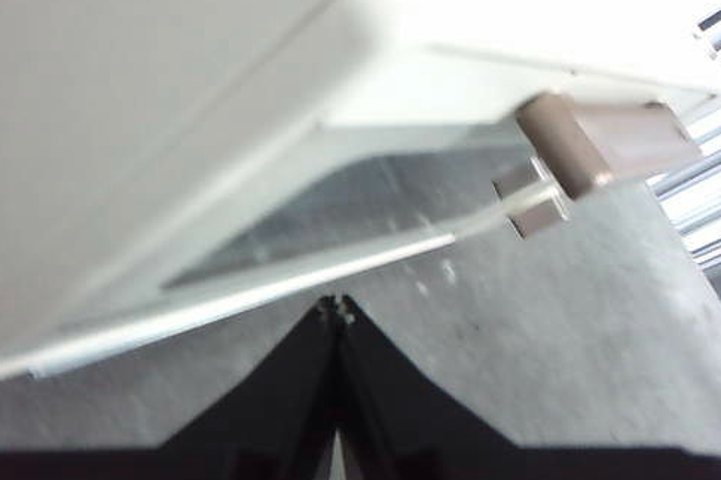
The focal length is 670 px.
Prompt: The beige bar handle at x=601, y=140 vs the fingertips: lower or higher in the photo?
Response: higher

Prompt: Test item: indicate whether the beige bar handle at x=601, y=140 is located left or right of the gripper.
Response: right

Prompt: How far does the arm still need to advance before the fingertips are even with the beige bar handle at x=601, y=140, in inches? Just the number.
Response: 2.6

